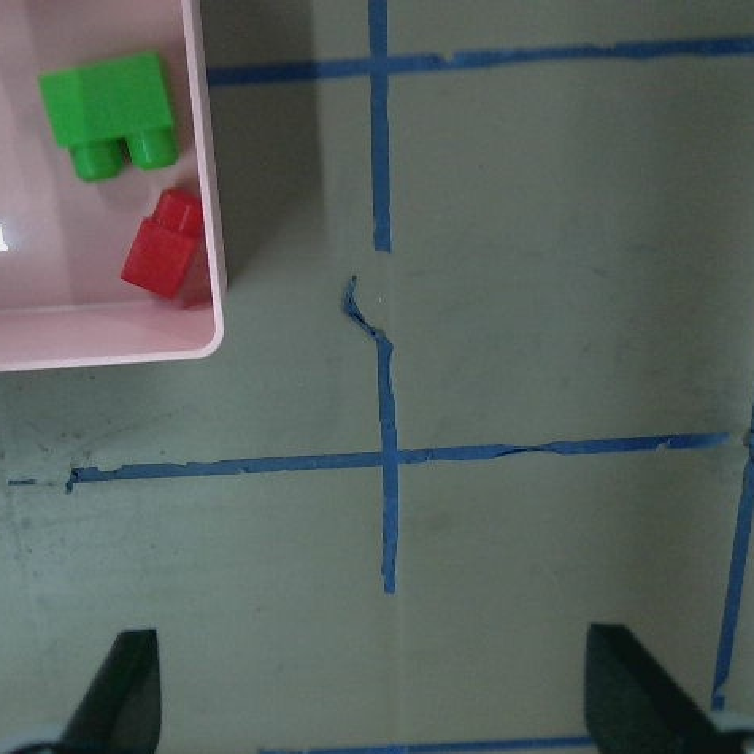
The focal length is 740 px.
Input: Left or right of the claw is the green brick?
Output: left
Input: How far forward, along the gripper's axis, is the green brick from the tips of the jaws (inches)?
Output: 9.5
